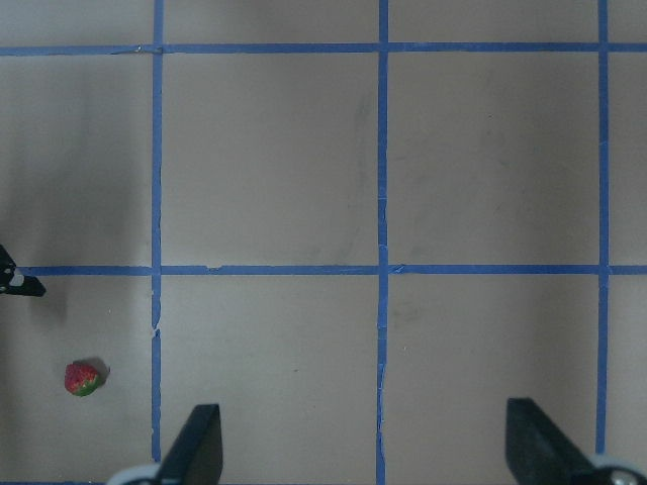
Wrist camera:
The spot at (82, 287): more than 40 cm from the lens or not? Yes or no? yes
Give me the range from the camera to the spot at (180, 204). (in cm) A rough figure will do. approximately 50 cm
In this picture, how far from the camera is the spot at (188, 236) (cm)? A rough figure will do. approximately 50 cm
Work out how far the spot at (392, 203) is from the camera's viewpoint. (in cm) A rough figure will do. approximately 50 cm
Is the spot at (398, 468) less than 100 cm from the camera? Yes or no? yes
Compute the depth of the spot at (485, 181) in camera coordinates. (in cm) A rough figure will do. approximately 50 cm
